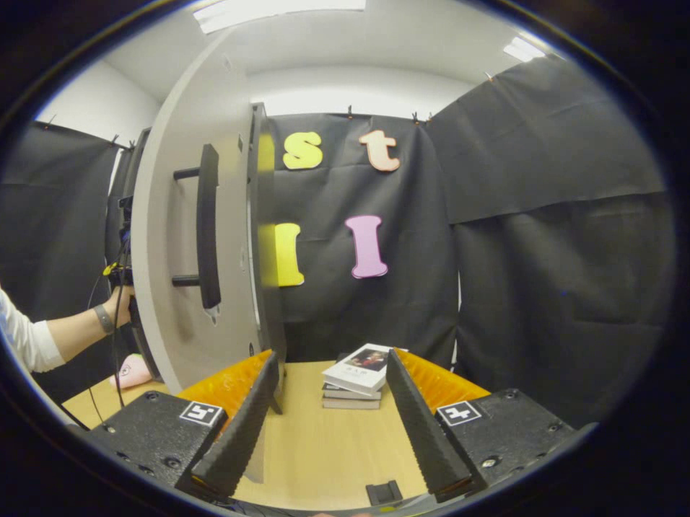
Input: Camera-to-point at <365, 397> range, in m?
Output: 0.543 meters
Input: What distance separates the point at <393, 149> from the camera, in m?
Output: 0.872 meters
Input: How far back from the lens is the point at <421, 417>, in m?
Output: 0.071 meters
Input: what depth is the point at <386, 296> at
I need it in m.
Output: 0.853 meters
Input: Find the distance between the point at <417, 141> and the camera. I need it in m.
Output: 0.864 meters
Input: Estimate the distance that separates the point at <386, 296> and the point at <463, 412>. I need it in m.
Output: 0.806 meters
